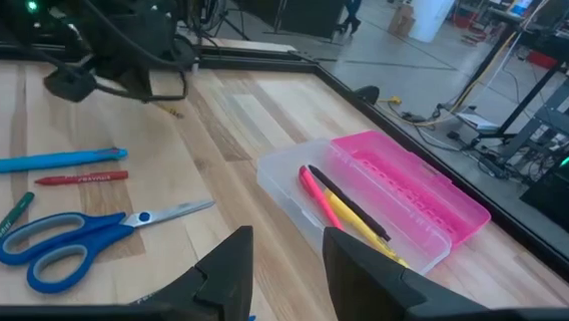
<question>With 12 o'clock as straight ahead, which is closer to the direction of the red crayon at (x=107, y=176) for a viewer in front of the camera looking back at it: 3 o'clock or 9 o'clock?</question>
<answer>3 o'clock</answer>
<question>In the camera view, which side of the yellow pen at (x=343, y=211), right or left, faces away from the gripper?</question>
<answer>Right</answer>
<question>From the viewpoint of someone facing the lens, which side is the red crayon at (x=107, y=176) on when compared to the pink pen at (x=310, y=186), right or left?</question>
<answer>Right</answer>
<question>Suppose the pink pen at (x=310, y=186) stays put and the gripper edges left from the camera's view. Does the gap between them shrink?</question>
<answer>No</answer>
